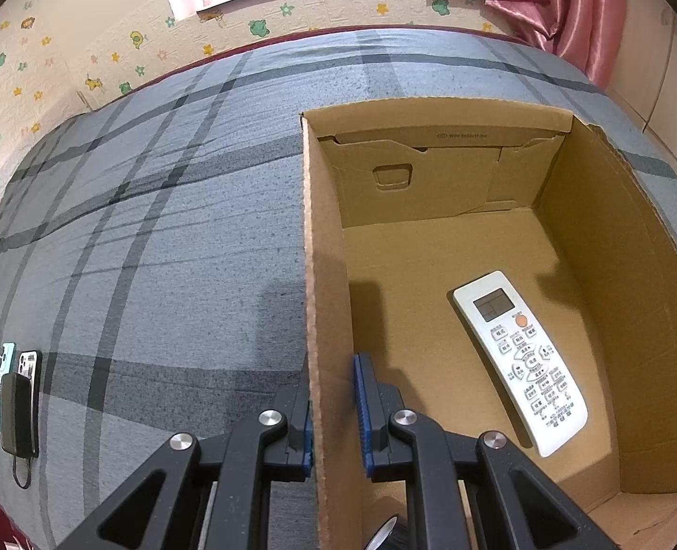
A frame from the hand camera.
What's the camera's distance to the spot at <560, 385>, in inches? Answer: roughly 5.4 in
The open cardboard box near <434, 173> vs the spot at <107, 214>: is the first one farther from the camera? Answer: no
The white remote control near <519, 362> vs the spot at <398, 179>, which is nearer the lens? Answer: the white remote control near <519, 362>
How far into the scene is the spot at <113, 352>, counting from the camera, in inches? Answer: roughly 8.4 in
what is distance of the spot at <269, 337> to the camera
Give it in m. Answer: roughly 0.210 m
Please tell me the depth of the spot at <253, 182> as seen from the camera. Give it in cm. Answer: roughly 30.8 cm
